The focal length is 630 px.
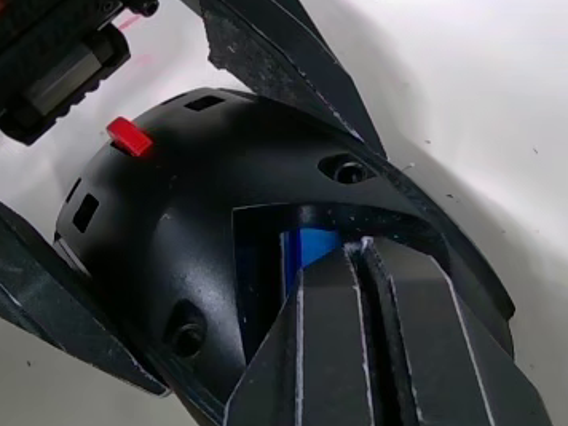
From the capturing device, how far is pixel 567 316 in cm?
10.8

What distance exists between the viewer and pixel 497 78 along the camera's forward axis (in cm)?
14.2

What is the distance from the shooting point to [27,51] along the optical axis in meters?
0.14

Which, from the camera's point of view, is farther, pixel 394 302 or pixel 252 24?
pixel 252 24

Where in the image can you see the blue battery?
(311,248)

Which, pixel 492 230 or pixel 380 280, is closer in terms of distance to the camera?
pixel 380 280

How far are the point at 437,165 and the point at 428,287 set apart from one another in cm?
6.4

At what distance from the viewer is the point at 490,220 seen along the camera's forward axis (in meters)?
0.12

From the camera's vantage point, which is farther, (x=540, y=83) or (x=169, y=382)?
(x=540, y=83)

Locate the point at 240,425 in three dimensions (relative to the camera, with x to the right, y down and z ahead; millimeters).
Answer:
(-4, 21, 61)

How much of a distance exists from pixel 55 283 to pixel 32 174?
75mm

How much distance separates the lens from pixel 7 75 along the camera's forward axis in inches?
5.30

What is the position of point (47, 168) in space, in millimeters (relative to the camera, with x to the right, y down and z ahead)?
(-65, -13, 174)

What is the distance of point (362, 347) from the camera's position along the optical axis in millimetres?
67

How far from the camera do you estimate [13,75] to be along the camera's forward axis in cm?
13.6

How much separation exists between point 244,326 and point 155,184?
0.04 meters

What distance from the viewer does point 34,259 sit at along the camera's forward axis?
0.11 metres

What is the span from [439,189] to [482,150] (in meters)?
0.01
